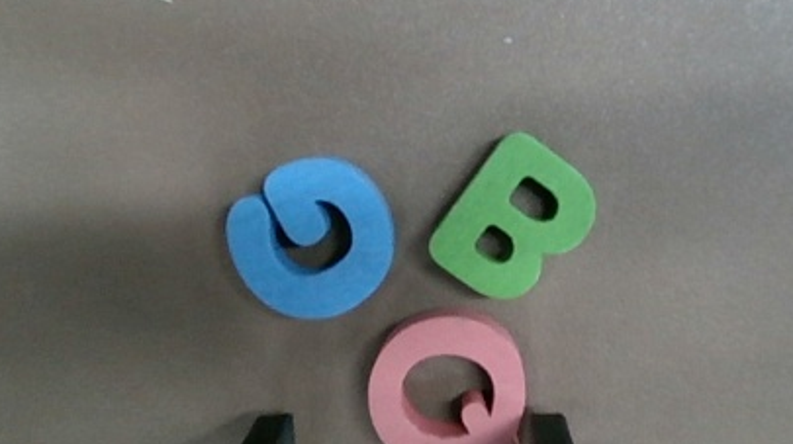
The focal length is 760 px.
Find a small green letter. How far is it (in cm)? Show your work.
Location: (484, 218)
Endpoints: (470, 286), (564, 160)
Size in the image = sqrt((564 - 470)^2 + (286 - 160)^2) = 157 px
Physical size ≈ 3.1 cm
Depth = focal length * physical size / size in the image = 760 * 3.1 / 157 = 15.0 cm
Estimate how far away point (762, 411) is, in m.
0.16
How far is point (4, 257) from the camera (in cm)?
15.6
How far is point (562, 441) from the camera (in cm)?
14.4
